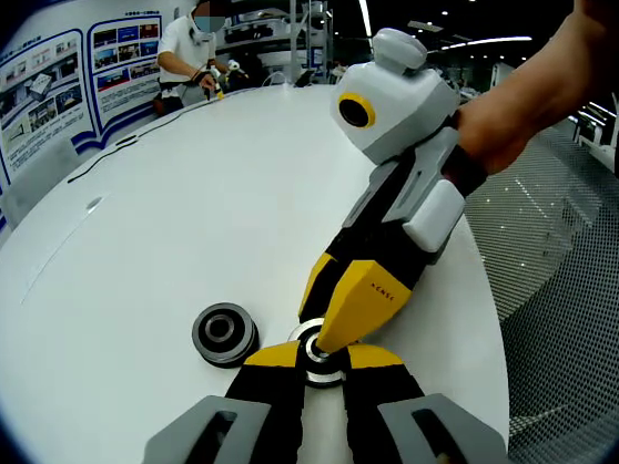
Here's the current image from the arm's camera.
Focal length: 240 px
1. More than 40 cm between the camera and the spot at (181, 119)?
yep
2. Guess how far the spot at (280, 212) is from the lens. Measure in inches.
9.9 in
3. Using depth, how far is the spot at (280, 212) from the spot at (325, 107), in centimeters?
57.3 cm
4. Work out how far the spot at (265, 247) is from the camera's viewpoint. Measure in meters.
0.210 m
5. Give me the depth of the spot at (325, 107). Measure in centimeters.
67.6 cm
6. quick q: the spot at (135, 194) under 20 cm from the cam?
nope
